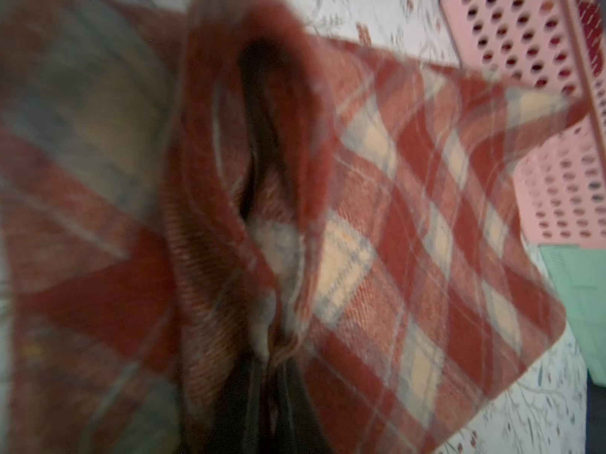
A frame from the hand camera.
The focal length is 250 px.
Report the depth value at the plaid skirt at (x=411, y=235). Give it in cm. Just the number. 17.6
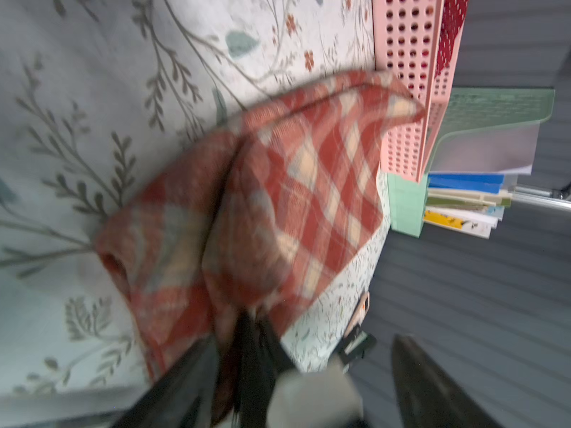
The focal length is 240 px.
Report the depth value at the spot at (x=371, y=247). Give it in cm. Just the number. 63.0
